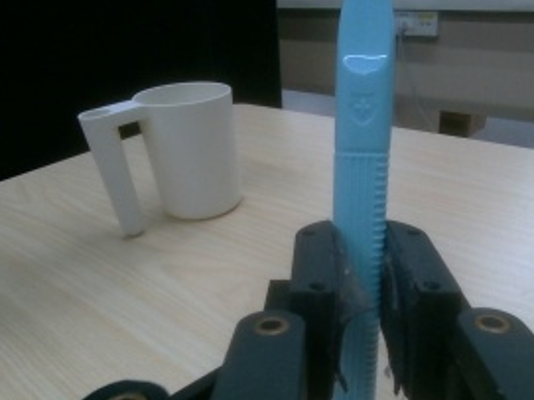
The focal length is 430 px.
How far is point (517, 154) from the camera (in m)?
0.453
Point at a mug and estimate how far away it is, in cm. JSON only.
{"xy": [182, 113], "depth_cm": 30.8}
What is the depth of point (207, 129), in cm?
32.1
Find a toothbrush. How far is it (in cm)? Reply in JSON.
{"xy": [367, 18], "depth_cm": 7.7}
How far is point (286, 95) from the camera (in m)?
2.066
